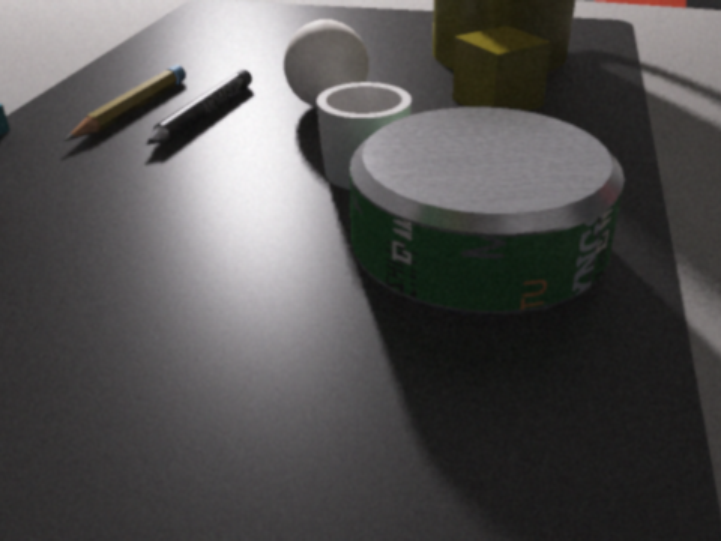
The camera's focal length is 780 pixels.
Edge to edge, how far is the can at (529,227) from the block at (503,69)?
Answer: approximately 0.070 m
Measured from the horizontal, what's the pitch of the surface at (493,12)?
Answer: approximately 89°
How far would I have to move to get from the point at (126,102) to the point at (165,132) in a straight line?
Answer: approximately 0.042 m
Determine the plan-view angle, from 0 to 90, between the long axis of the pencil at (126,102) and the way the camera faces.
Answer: approximately 22°
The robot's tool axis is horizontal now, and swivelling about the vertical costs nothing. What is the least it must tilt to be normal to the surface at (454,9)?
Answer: approximately 1°
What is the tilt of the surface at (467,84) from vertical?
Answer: approximately 0°
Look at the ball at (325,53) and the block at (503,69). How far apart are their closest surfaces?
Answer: approximately 0.040 m
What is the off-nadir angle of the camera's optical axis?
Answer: approximately 57°
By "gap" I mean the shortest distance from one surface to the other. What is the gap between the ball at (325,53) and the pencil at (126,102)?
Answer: approximately 0.063 m
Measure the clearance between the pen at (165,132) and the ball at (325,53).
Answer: approximately 0.028 m
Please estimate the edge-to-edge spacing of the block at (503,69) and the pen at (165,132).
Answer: approximately 0.101 m
